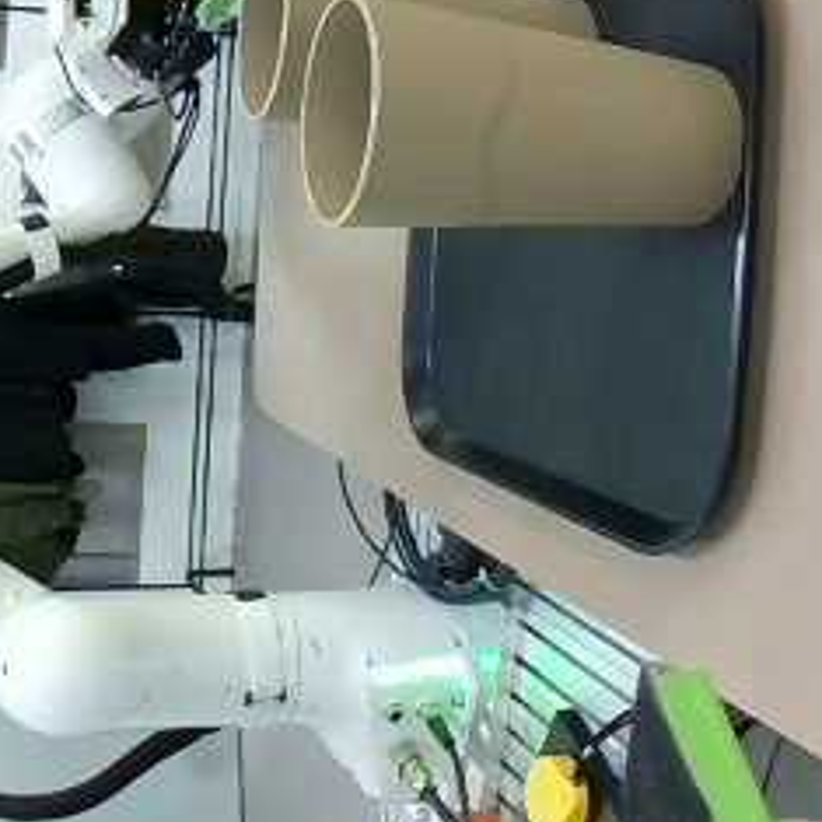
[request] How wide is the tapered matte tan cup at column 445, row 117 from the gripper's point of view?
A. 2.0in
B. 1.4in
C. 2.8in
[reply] C. 2.8in
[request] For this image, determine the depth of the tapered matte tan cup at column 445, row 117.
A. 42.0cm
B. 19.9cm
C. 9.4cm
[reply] A. 42.0cm
